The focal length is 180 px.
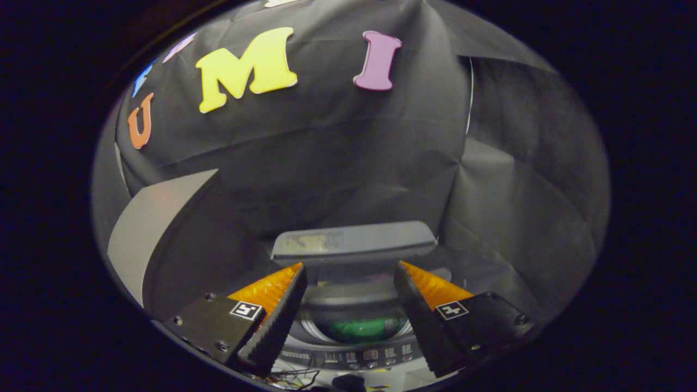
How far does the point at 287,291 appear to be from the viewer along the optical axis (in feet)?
0.315

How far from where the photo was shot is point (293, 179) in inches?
25.32

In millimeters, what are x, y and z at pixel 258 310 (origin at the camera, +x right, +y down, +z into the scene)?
(-49, 67, 62)

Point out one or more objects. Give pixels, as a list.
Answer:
- washing machine (354, 332)
- lid (354, 243)

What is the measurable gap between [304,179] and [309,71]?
1.488 ft

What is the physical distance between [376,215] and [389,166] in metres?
0.285

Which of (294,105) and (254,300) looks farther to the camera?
(294,105)

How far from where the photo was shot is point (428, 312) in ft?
0.219

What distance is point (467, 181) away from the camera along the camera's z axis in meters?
0.574

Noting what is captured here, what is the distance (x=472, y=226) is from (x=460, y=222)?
0.219ft

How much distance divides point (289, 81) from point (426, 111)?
1.552ft

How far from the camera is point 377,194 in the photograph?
2.515ft

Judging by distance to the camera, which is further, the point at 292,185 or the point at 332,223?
the point at 332,223

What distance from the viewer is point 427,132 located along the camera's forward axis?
56.6 cm

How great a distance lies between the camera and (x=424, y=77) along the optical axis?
42.4 cm

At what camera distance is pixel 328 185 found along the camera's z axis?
70.0 cm

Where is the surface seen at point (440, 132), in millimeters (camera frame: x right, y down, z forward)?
(328, -284, 555)

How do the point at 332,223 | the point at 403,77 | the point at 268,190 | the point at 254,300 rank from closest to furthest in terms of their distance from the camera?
the point at 254,300
the point at 403,77
the point at 268,190
the point at 332,223
